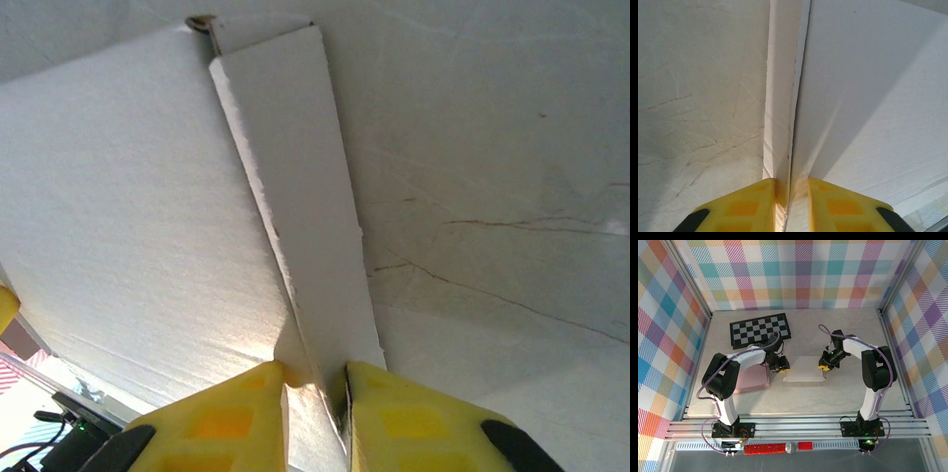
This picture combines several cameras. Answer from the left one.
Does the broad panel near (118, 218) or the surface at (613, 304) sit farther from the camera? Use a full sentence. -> From the camera's viewpoint, the farther of the broad panel near (118, 218) and the surface at (613, 304) is the broad panel near (118, 218).
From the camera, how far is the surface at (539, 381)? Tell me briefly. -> The surface at (539, 381) sits 9 centimeters from the camera.
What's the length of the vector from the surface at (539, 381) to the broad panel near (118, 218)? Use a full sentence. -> The surface at (539, 381) and the broad panel near (118, 218) are 11 centimeters apart.
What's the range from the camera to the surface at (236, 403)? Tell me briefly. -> The surface at (236, 403) is at a depth of 7 centimeters.
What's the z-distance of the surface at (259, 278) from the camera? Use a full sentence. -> The distance between the lens and the surface at (259, 278) is 8 centimeters.
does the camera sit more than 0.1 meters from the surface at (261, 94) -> No.
